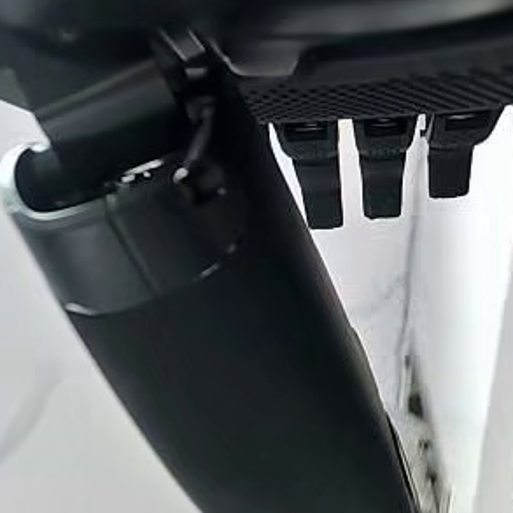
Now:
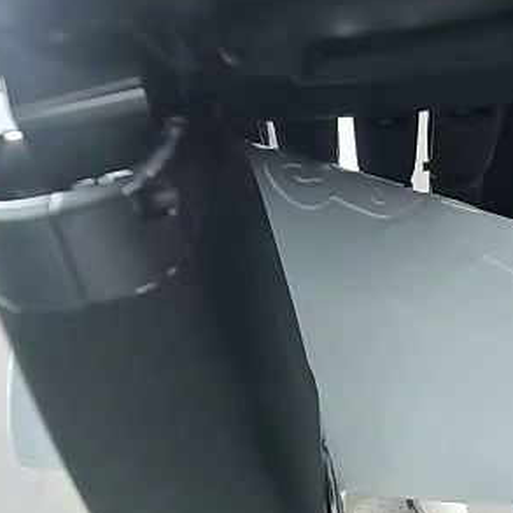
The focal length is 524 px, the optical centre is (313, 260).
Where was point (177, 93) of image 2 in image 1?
on the gripper
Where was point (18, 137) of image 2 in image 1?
on the gripper
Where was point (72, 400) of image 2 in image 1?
on the gripper
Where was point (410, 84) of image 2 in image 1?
on the gripper
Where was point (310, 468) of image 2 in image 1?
on the gripper
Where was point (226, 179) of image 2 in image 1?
on the gripper
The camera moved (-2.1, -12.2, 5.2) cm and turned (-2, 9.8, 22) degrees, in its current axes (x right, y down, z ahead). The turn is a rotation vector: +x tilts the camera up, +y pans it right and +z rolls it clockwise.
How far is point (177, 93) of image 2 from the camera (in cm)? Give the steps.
Match in image 1: it moves with the camera, so can't triangulate
Depth ≈ 6.0 cm
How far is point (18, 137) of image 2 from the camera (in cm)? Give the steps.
Match in image 1: it moves with the camera, so can't triangulate
Depth ≈ 6.0 cm
